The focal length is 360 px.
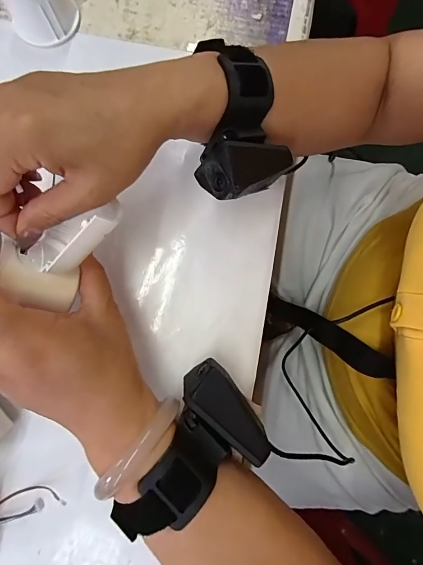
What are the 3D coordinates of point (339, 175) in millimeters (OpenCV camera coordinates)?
(158, -135, 432)

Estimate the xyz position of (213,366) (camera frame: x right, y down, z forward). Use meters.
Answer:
(0.000, 0.053, 0.250)

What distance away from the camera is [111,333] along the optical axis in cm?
22.6

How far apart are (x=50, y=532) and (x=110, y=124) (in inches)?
11.21

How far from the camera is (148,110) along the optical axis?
17.3cm

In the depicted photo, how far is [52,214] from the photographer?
0.641 feet

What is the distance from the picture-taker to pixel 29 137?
0.515 ft

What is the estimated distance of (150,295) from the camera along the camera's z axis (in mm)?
290

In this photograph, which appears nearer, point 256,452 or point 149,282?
point 256,452

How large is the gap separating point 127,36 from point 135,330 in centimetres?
26.3

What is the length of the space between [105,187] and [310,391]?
362 millimetres

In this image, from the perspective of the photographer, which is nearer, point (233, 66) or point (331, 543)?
point (233, 66)

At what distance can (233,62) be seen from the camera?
0.194 meters

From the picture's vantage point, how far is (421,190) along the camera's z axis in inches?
16.76

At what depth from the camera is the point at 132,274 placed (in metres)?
0.291

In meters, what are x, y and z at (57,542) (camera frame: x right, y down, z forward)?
(-0.111, 0.181, 0.281)

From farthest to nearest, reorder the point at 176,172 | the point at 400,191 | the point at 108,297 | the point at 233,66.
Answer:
the point at 400,191, the point at 176,172, the point at 108,297, the point at 233,66

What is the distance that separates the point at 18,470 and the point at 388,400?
0.310m

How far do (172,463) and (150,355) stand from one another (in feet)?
0.267

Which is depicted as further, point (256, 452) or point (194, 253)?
point (194, 253)

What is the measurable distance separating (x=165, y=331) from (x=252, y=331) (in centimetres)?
7.0

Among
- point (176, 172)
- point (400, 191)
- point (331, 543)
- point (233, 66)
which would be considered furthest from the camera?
point (331, 543)

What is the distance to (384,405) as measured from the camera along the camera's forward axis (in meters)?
0.346
